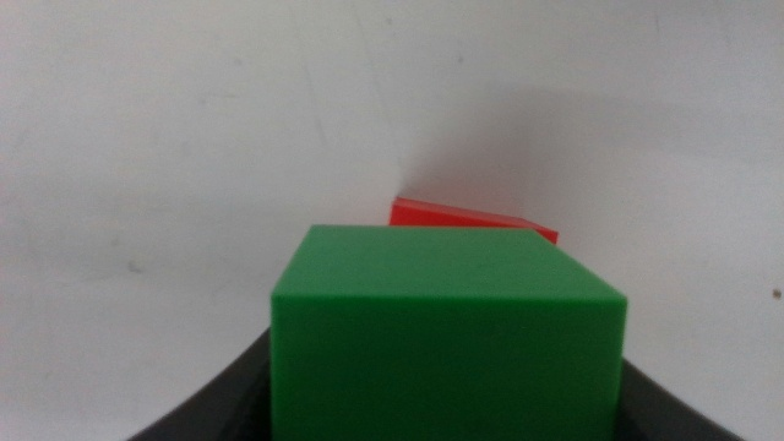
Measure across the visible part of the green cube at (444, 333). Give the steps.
Real span ≈ 5.7 cm
Edges: (271, 333), (622, 333)
Span in pixels = 622 − 271 = 351 px
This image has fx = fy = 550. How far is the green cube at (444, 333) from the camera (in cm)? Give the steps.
Depth = focal length × real span ÷ span in pixels = 550 × 5.7 ÷ 351 = 8.9 cm
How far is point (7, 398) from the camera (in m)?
0.222
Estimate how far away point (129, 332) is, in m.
0.218
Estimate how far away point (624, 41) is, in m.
0.203
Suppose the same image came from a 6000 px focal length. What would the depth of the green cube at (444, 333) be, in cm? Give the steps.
Depth = focal length × real span ÷ span in pixels = 6000 × 5.7 ÷ 351 = 97.4 cm
